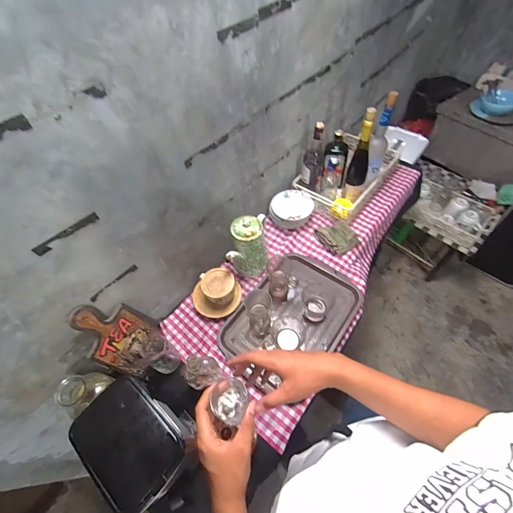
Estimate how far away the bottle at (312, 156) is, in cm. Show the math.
Edge pixels: (319, 121), (309, 189)
Actual size ~ 24.4 cm
Size in the image = sqrt((319 - 309)**2 + (189 - 121)**2) = 69 px
Focal length ~ 270 px
Distance = focal length * actual size / size in the image = 270 * 24.4 / 69 = 95.5 cm
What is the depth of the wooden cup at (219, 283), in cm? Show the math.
Edge pixels: (217, 267), (217, 304)
Actual size ~ 11.5 cm
Size in the image = 304 - 267 = 37 px
Distance = focal length * actual size / size in the image = 270 * 11.5 / 37 = 83.9 cm
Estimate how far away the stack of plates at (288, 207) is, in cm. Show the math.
Edge pixels: (268, 209), (314, 209)
Actual size ~ 17.2 cm
Size in the image = 314 - 268 = 46 px
Distance = focal length * actual size / size in the image = 270 * 17.2 / 46 = 101.0 cm
